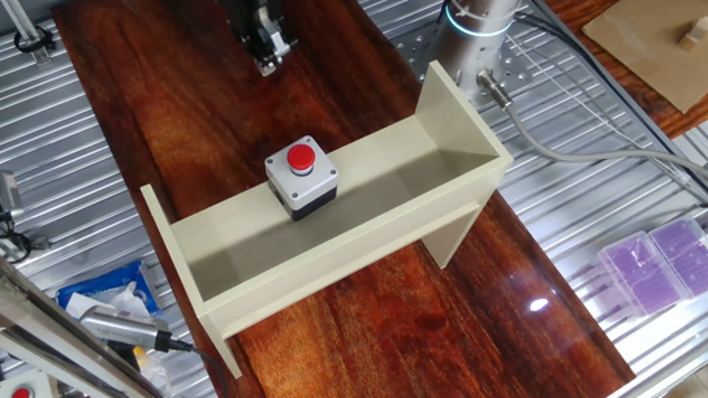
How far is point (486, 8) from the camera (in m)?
1.018
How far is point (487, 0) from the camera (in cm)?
100.4
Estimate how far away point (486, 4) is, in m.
1.011
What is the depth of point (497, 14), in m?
1.032
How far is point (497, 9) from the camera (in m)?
1.020
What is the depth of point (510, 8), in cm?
103.1
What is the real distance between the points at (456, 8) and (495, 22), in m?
0.072
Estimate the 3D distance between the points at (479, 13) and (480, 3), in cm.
2.4
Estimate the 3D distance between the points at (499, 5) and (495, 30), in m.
0.064
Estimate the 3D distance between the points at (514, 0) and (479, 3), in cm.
6.1
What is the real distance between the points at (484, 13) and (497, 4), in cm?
2.8
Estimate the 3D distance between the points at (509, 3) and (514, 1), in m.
0.014
